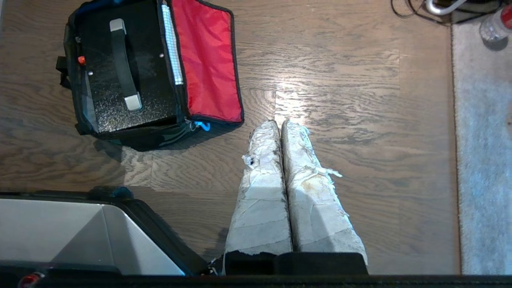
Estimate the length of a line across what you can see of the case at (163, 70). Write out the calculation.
Real size ≈ 42.8 cm
Endpoints: (60, 81), (236, 63)
Size in the image = √((236 - 60)² + (81 - 63)²) = 177 px
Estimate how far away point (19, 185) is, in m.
0.604
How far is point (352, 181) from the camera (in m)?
0.601
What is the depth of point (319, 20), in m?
0.644
